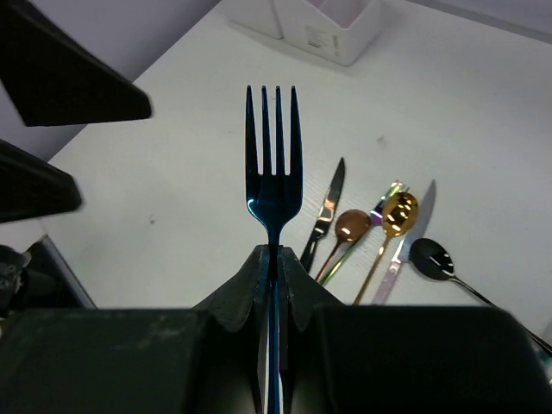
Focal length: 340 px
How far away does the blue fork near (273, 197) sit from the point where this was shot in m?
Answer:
0.144
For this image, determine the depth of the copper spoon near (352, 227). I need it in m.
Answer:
0.419
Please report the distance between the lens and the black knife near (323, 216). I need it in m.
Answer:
0.444
